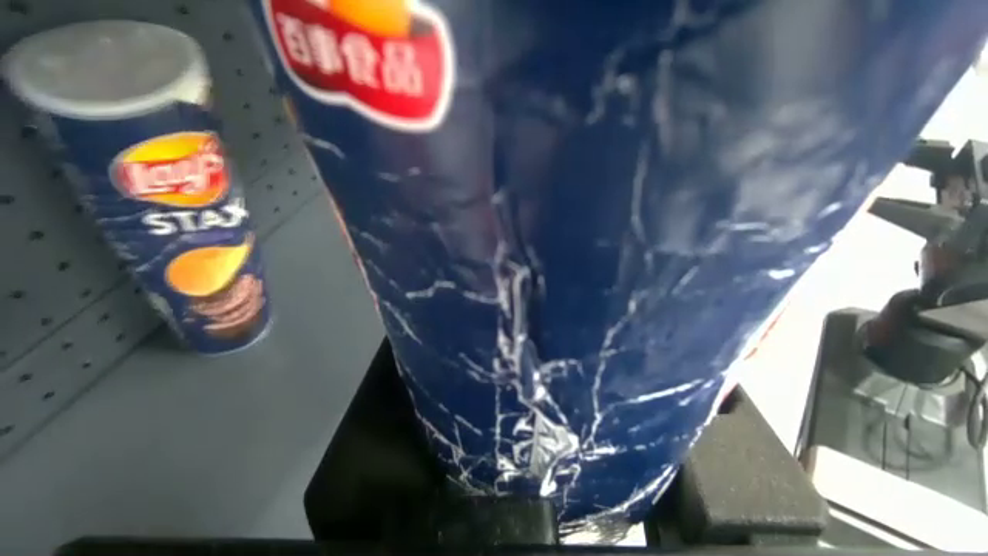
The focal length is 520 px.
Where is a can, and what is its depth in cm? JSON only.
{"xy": [108, 77], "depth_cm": 22.0}
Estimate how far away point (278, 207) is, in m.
0.450
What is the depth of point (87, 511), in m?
0.289
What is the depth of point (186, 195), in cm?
26.3
